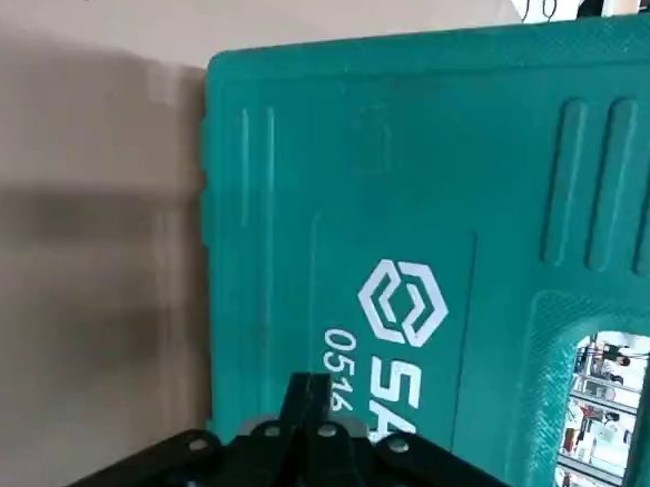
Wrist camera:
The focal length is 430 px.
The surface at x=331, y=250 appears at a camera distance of 20.7 centimeters.
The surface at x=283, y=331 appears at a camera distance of 23.5 centimeters.
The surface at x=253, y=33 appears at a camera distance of 32.8 centimeters.
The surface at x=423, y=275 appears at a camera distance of 18.3 centimeters.
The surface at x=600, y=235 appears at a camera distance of 14.5 centimeters.
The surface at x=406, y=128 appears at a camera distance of 17.6 centimeters.
